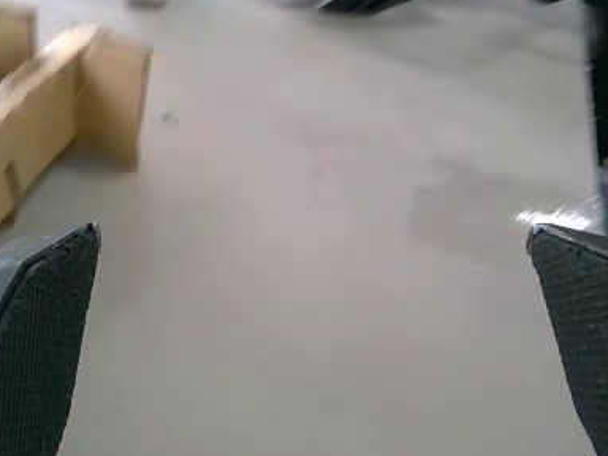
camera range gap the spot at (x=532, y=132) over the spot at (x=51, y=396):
21.1 centimeters
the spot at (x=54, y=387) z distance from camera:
8.1 centimeters
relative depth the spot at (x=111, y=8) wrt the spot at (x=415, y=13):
-4.8 centimeters
